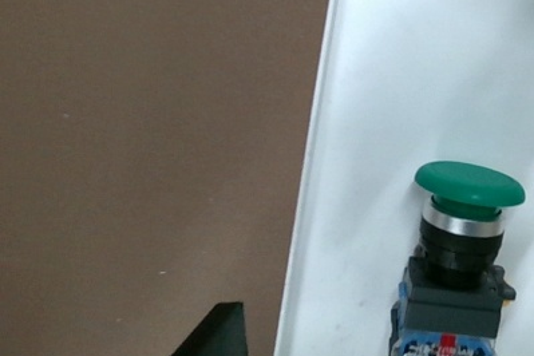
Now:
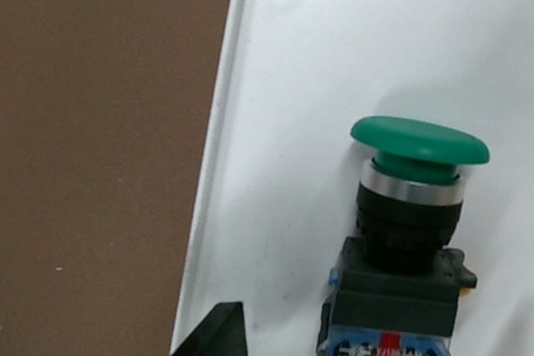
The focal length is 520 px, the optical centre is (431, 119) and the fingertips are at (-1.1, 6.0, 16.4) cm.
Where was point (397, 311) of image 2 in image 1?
[453, 318]
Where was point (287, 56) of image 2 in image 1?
[363, 115]
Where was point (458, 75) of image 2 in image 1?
[500, 124]
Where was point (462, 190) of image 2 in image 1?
[503, 222]
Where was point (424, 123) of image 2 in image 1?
[473, 167]
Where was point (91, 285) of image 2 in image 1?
[188, 286]
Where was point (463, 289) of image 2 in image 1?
[505, 301]
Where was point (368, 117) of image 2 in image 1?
[428, 163]
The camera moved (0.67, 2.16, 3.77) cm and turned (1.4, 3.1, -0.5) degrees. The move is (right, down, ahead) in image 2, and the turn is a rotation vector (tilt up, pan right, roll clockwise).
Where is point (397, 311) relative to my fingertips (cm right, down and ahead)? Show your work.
In image 1: (453, 318)
Lens distortion: small
Without the rotation = (453, 318) rotated by (-1.4, -3.1, 0.5) degrees = (423, 333)
Disparity in x = 423 - 397 = 26 px
Pixels from centre = 423 - 431 = -8 px
Depth = (focal length · move right - pixels from centre · move ahead) / disparity = (520 · 0.67 - (-8) · 3.77) / 26 = (348.4 - (-30.16)) / 26 = 378.56 / 26 = 14.6 cm
Right of the camera = (x - centre x) · depth / focal length = (397 - 431) · 14.6 / 520 = -1.0 cm
Down from the camera = (y - centre y) · depth / focal length = (311 - 119) · 14.6 / 520 = 5.4 cm
Offset = (right, down, depth) - fingertips = (-1.0, 5.4, 14.6) - (-1.1, 6.0, 16.4) = (0.1, -0.6, -1.8) cm
Is that point where the fingertips would close? yes
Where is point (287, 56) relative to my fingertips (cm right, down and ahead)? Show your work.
In image 1: (363, 115)
Lens distortion: small
Without the rotation = (363, 115) rotated by (-1.4, -3.1, 0.5) degrees = (334, 127)
Disparity in y = 127 - 56 = 71 px
Pixels from centre = 127 - 119 = 8 px
Depth = (focal length · move down - pixels from centre · move ahead) / disparity = (520 · 2.16 - 8 · 3.77) / 71 = (1123.2 - 30.16) / 71 = 1093.04 / 71 = 15.4 cm
Right of the camera = (x - centre x) · depth / focal length = (287 - 431) · 15.4 / 520 = -4.3 cm
Down from the camera = (y - centre y) · depth / focal length = (56 - 119) · 15.4 / 520 = -1.9 cm
Offset = (right, down, depth) - fingertips = (-4.3, -1.9, 15.4) - (-1.1, 6.0, 16.4) = (-3.2, -7.9, -1.0) cm
Is that point where the fingertips would close? no
